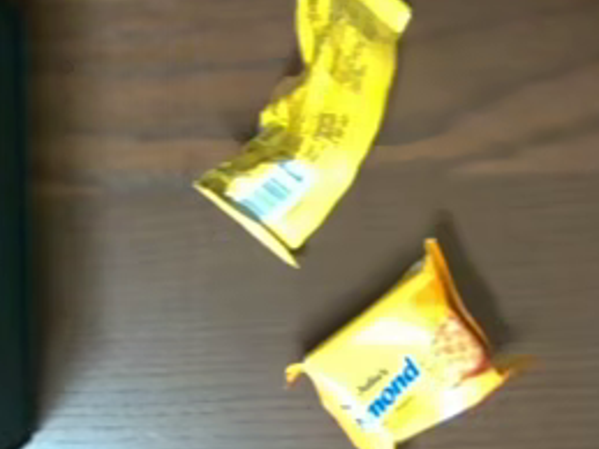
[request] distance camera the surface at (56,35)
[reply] about 30.6 cm
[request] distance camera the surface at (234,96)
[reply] about 30.8 cm
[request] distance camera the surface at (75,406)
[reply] about 30.3 cm
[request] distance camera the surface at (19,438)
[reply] about 28.7 cm
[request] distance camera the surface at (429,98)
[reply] about 30.9 cm
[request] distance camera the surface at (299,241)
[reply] about 29.3 cm
